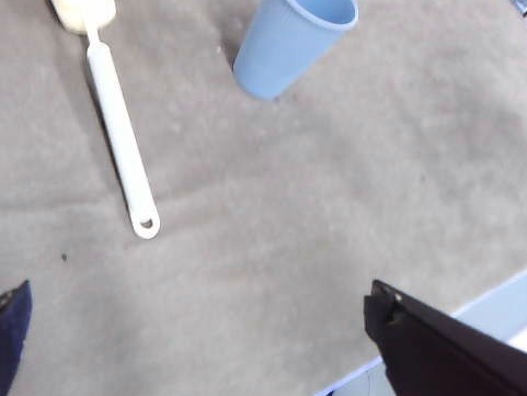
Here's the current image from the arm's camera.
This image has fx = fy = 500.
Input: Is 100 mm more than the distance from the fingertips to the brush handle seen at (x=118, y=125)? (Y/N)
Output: N.
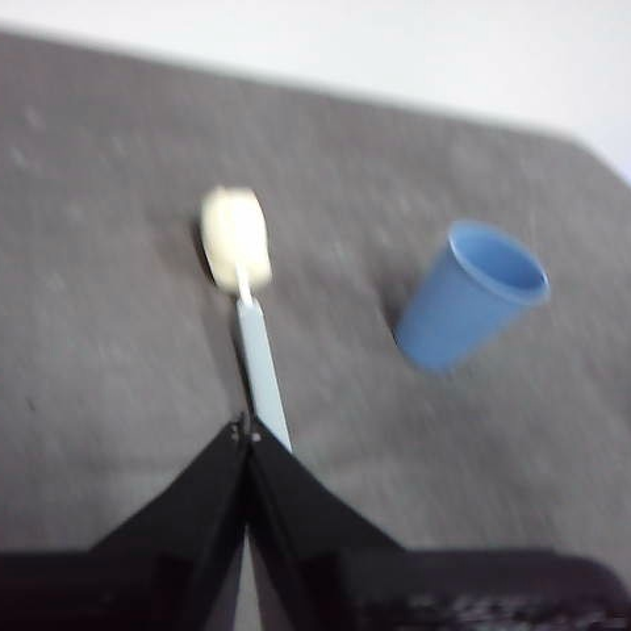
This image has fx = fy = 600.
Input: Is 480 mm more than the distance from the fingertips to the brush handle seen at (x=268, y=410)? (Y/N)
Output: Y.
